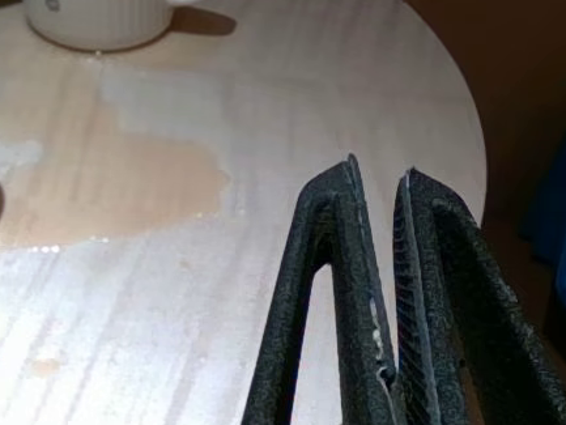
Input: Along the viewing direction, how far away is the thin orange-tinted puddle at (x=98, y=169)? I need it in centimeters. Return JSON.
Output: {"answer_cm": 44.3}
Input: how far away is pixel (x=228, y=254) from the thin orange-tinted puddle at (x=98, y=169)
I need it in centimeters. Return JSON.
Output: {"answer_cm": 9.1}
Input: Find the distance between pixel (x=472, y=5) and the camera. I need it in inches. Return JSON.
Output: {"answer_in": 31.9}
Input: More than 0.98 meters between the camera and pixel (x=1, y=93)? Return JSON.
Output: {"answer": false}
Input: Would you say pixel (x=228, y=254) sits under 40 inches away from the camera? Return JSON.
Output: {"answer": true}
